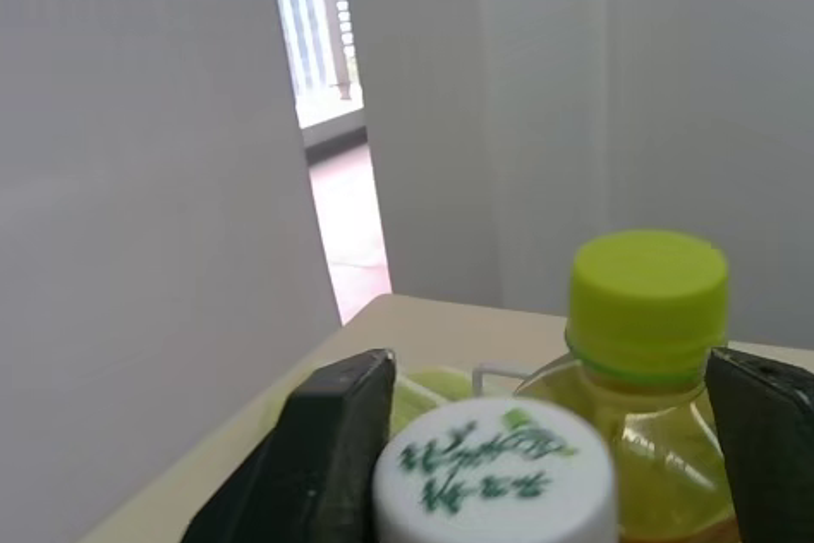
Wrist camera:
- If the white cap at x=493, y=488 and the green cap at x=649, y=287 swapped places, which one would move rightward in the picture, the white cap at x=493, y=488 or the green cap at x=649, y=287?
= the white cap
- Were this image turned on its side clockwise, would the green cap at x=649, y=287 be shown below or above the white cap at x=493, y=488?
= below
